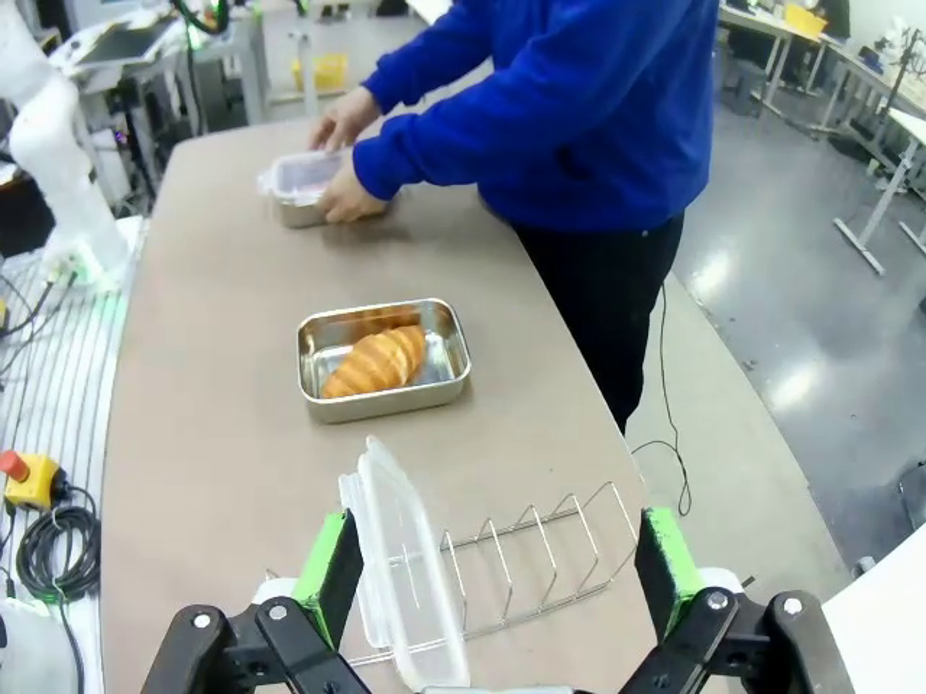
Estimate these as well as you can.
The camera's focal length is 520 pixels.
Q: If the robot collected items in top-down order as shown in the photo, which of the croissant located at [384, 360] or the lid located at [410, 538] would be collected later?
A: the lid
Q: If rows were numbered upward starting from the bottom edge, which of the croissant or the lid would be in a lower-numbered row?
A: the lid
